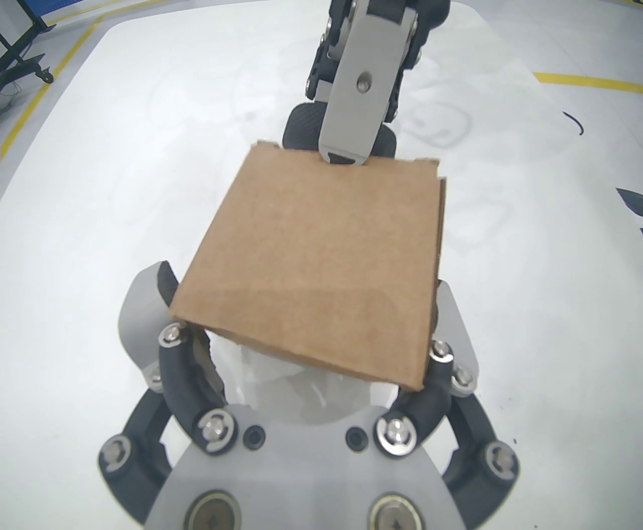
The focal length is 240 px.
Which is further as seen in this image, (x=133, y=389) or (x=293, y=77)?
(x=293, y=77)

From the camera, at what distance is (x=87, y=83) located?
0.28 meters

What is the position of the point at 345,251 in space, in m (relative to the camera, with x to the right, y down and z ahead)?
(0.013, -0.006, 0.080)

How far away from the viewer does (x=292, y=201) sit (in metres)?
0.09

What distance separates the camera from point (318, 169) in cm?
9.7

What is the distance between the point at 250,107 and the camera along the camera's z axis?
24.1cm

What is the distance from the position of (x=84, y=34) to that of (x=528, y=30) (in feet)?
11.15

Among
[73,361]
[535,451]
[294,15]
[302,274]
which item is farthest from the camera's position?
[294,15]

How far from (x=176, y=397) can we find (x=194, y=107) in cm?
28.7

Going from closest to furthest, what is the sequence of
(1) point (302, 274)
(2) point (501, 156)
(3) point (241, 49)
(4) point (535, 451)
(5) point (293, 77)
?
1. (1) point (302, 274)
2. (4) point (535, 451)
3. (2) point (501, 156)
4. (5) point (293, 77)
5. (3) point (241, 49)

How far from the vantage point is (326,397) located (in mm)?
136

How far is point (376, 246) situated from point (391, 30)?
73mm

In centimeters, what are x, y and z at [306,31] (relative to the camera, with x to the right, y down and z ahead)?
(-0.1, -31.1, 29.7)

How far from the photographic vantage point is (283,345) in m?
0.07

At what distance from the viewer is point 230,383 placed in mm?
141

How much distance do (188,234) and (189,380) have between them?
0.14 meters

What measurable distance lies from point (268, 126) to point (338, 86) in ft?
0.56

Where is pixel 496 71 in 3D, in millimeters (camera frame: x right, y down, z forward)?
(229, -240, 267)

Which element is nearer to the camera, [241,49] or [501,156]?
[501,156]

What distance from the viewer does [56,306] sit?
0.16m

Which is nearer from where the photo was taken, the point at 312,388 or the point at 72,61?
the point at 312,388

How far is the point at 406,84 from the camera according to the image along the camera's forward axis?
0.832 feet

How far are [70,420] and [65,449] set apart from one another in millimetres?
17
